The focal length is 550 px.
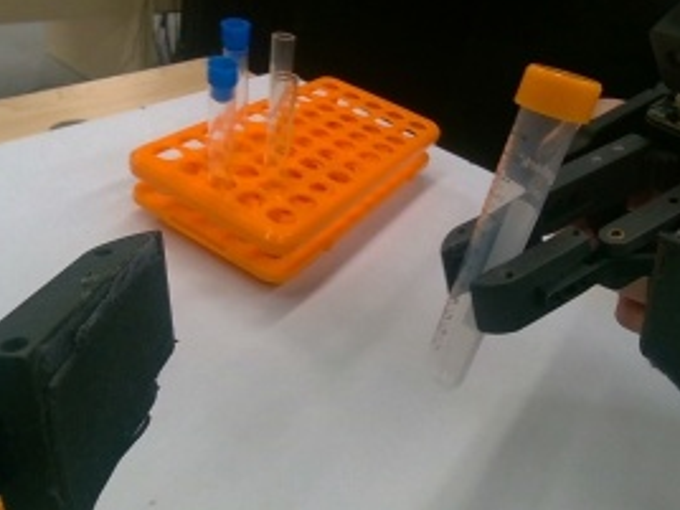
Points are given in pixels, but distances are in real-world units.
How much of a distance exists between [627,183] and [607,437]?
16.9 cm

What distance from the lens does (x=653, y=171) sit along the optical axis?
0.20 meters

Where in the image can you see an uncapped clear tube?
(282, 69)

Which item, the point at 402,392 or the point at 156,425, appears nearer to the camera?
the point at 156,425

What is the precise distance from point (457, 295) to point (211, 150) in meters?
0.19

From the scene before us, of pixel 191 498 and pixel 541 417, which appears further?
pixel 541 417

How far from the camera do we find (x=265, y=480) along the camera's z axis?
0.24 m

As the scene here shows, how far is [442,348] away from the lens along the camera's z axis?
18.7cm

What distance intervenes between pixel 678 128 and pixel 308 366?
20.4cm

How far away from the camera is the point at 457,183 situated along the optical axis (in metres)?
0.51

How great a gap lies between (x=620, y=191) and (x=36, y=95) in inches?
19.88

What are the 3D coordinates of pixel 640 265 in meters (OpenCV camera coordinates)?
(0.091, 0.003, 0.164)

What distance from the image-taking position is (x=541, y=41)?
1009 mm

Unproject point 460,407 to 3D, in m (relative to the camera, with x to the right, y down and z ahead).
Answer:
(0.065, 0.082, 0.298)

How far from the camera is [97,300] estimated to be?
0.07 meters

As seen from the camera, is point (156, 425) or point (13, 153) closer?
point (156, 425)

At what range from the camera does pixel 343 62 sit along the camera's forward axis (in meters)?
1.31

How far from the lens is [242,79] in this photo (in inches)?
14.10
